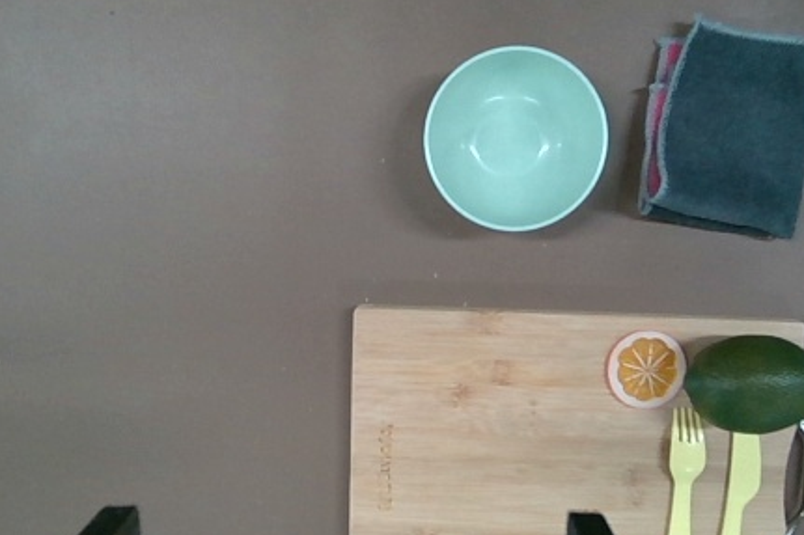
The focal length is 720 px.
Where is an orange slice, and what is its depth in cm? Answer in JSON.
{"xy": [646, 366], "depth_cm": 52.1}
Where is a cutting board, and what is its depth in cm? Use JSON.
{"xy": [491, 429], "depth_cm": 53.5}
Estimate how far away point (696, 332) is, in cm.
52.2
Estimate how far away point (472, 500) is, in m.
0.542
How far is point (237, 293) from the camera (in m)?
0.545
